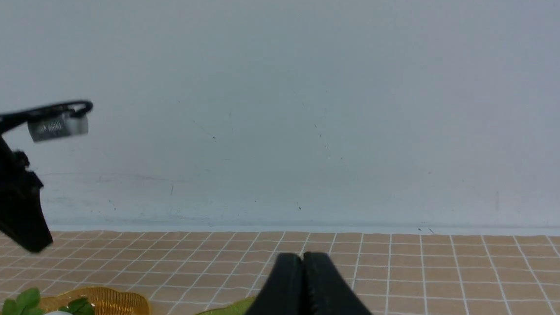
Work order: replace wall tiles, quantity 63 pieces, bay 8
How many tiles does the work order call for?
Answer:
63 pieces
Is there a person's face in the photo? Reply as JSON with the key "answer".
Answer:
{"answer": "no"}
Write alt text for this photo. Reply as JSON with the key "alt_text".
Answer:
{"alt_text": "A low camera view of a tiled surface in front of a plain pale wall, with a dark robot part at the left and a dark gripper at the bottom edge."}
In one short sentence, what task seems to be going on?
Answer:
A robot seems to be handling items on a tabletop, though the exact task isn't clear.
Which would the camera see as farther away: the point at <455, 280> or point <3, 91>?
Answer:
point <3, 91>
